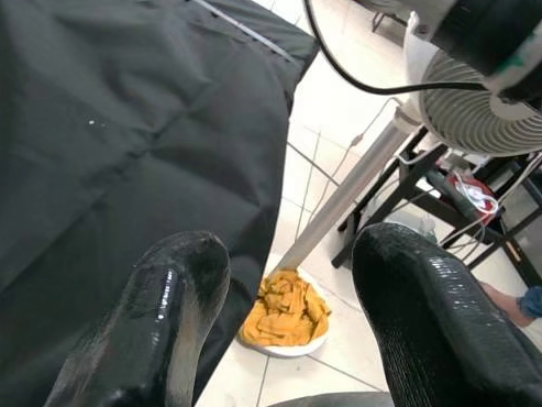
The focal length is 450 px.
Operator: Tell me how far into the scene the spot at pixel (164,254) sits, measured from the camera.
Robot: Close to 8.0 cm.
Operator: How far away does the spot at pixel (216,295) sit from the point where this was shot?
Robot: Close to 9.7 cm.
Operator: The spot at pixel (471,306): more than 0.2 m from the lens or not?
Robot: no
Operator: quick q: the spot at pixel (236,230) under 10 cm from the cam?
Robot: no
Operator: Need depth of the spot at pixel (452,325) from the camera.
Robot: The depth is 6.3 cm.
